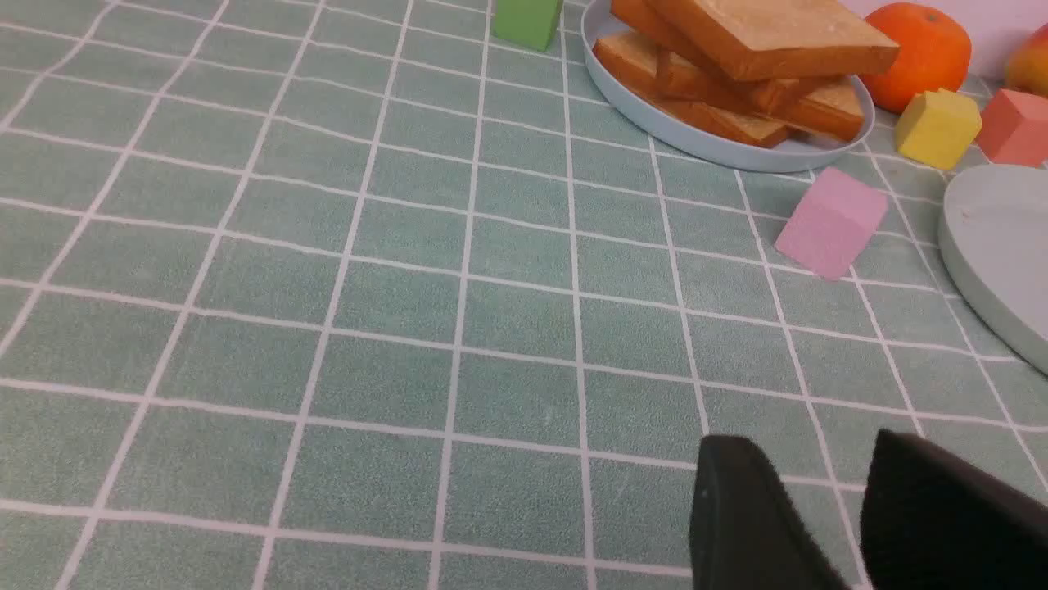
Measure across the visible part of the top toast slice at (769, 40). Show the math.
Real span: about 10.6 cm
Edges: (689, 40), (892, 40)
Apparent span = 892 - 689 = 203 px
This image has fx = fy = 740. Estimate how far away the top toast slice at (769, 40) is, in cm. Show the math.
Depth = focal length * real span / apparent span = 740 * 10.6 / 203 = 38.6 cm
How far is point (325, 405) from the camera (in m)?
0.24
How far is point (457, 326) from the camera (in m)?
0.27
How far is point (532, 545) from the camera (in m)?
0.22
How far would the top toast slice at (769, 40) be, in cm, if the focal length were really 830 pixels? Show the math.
Depth = focal length * real span / apparent span = 830 * 10.6 / 203 = 43.3 cm
